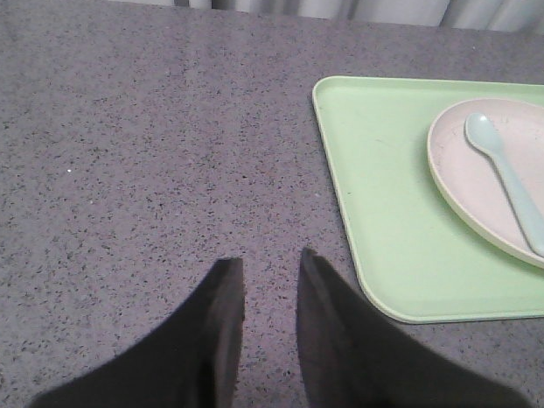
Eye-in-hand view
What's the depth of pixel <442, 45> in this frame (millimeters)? 543 millimeters
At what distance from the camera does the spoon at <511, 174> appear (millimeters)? 391 millimeters
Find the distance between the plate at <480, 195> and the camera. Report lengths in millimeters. 377 millimeters
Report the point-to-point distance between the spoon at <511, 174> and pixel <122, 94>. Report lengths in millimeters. 367 millimeters
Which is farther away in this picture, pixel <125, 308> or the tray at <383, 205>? the tray at <383, 205>
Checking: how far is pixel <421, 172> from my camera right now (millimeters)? 392 millimeters
